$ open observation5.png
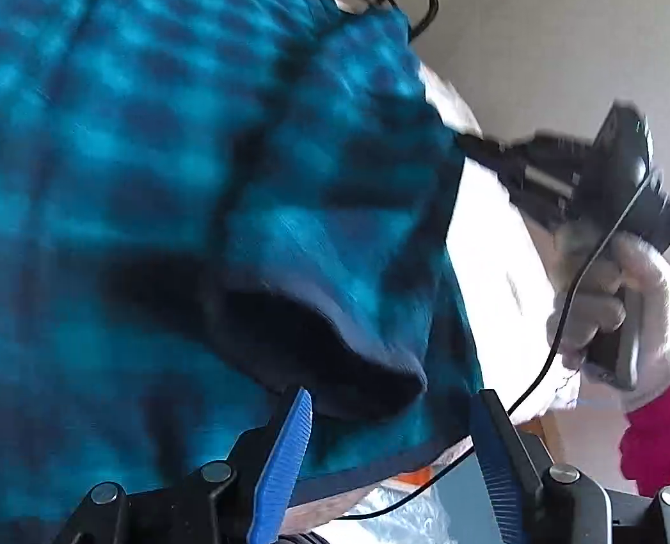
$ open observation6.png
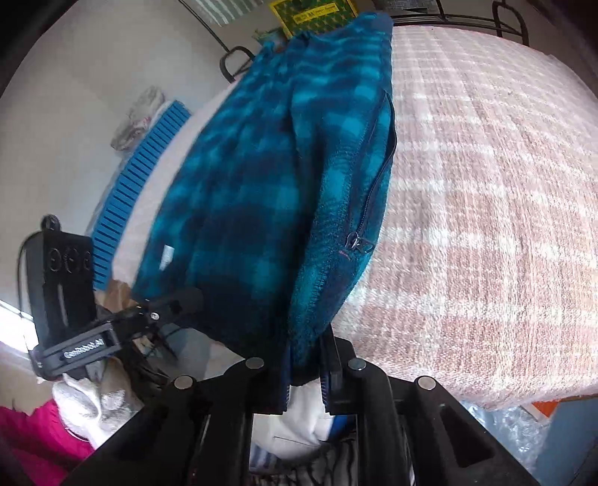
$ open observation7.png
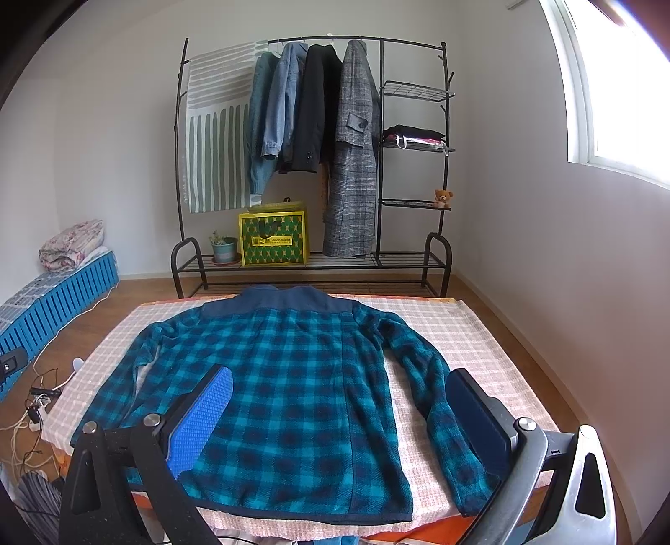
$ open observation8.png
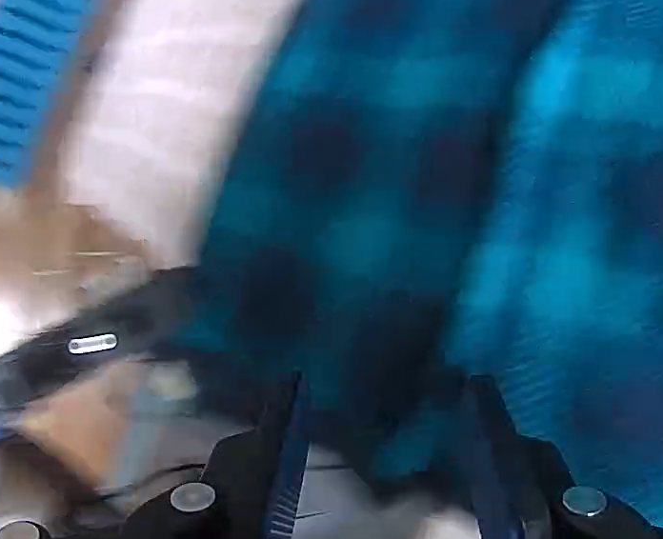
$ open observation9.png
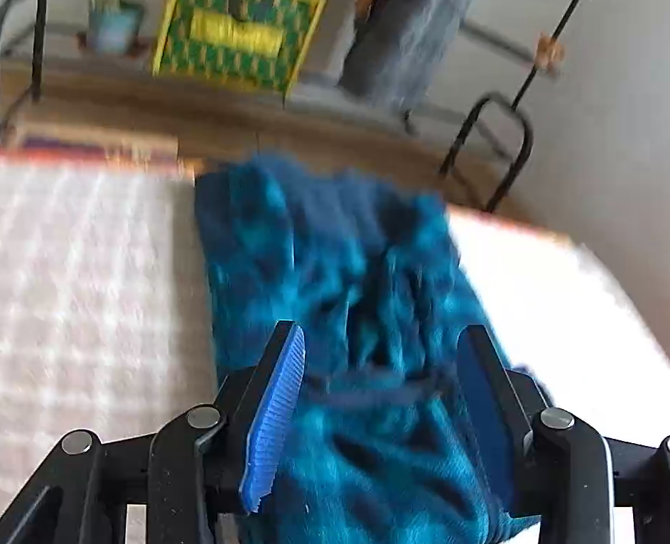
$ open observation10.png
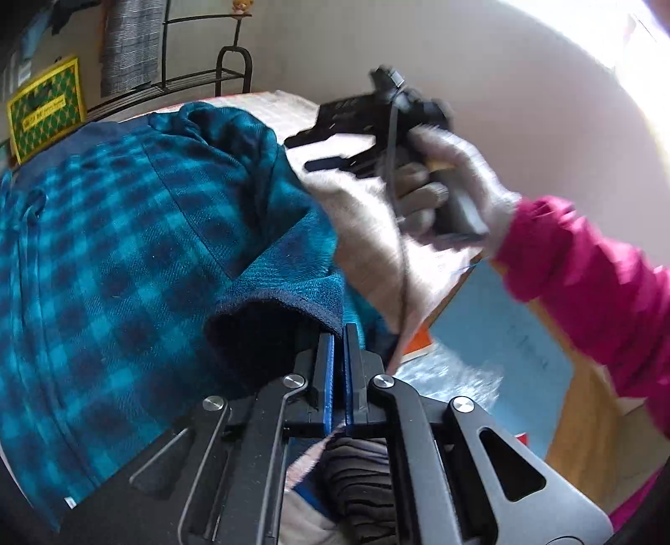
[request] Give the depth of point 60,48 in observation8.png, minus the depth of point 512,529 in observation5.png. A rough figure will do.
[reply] 138 cm
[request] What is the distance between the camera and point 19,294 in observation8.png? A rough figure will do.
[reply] 135 cm
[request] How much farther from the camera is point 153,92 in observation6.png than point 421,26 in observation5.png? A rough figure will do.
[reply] 32 cm
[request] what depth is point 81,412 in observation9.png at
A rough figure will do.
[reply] 27 cm
